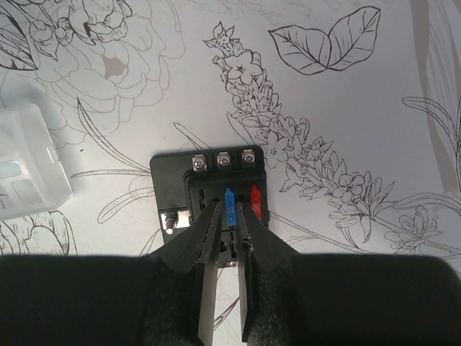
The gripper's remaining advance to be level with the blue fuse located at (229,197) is 0.014m.
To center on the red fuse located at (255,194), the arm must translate right.
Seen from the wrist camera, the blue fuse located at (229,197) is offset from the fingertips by 0.004m right.
